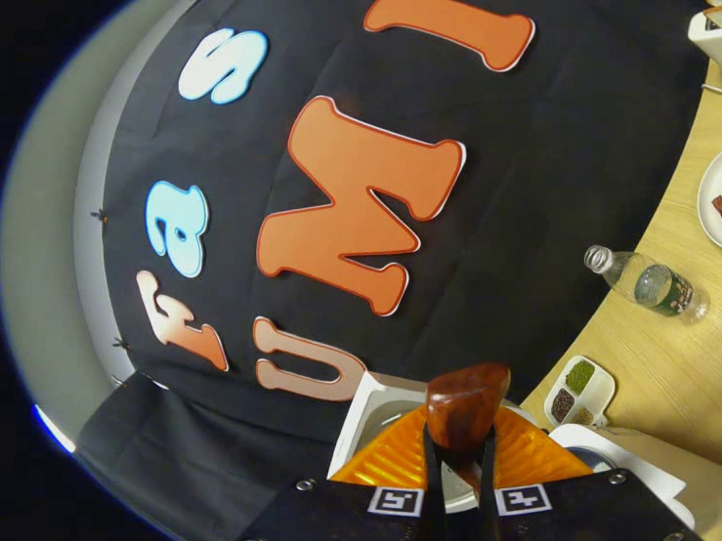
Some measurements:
### Compare the depth of the small seasoning tray at (x=579, y=390) and the spot at (x=467, y=405); which is closer to the camera?
The spot at (x=467, y=405)

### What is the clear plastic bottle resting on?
The light wooden table

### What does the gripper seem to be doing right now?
It seems to be holding a shiny reddish-brown object above a white container.

### Pixel (x=393, y=482) or the spot at (x=366, y=407), which one's closer?
Pixel (x=393, y=482)

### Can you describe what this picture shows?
A gripper with orange fingers holds a brown object near a light wooden table with a bottle, a plate and a small divided dish, in front of a black backdrop with large orange and blue letters.

### What's the camera's distance to pixel (x=435, y=98)?
~0.423 metres

### Estimate the distance that separates the small seasoning tray at (x=579, y=390) and the spot at (x=467, y=405).
~0.538 metres

